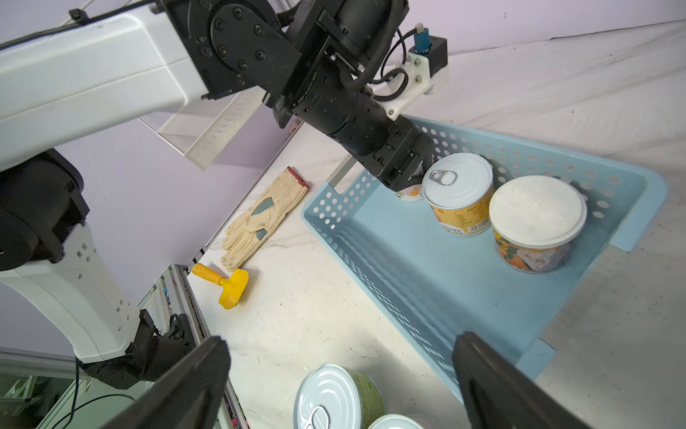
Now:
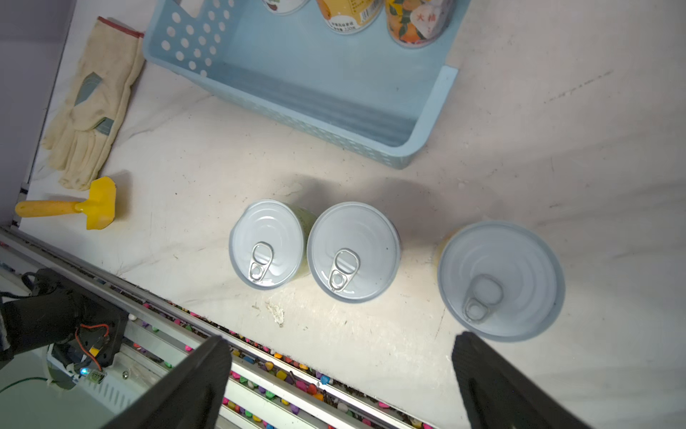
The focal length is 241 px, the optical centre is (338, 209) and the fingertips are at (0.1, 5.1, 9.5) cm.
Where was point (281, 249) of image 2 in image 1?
[337, 422]
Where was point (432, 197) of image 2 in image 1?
out of view
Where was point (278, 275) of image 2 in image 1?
out of view
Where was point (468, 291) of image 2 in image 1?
out of view
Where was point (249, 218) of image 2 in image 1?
[320, 375]
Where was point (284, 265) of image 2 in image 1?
out of view
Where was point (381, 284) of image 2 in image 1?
out of view
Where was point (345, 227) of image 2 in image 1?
out of view
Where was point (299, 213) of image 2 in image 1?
[365, 392]
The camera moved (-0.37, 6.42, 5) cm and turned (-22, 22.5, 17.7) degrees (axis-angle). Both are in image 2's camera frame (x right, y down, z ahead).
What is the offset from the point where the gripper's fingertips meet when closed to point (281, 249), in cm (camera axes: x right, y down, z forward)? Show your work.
Match in image 1: (337, 422)
Lens distortion: small, but non-square pixels can throw off triangulation
Estimated depth ≈ 21.0 cm
Right of the camera ≈ -5.0 cm
Down from the camera ≈ 3.2 cm
Offset = (right, down, depth) - fingertips = (-5.0, 3.2, 21.0) - (0.1, 5.1, 9.5) = (-5.1, -1.9, 11.5) cm
Between the fingers? no
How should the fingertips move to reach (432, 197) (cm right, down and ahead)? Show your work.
Match in image 1: out of view, so can't triangulate
Estimated depth ≈ 23.6 cm
Right of the camera = (x - centre x) × depth / focal length = (432 - 338) × 23.6 / 241 = 9.2 cm
Down from the camera = (y - centre y) × depth / focal length = (197 - 209) × 23.6 / 241 = -1.2 cm
Offset = (right, down, depth) - fingertips = (9.2, -1.2, 23.6) - (0.1, 5.1, 9.5) = (9.1, -6.3, 14.1) cm
Between the fingers? no
